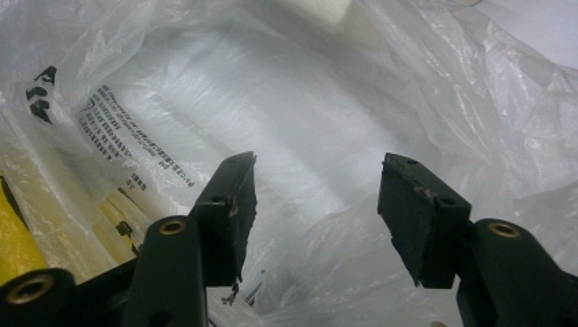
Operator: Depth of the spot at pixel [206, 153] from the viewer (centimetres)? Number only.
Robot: 18.5
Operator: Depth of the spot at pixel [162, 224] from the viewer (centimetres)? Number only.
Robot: 7.0
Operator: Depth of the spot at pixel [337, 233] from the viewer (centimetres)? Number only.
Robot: 15.7
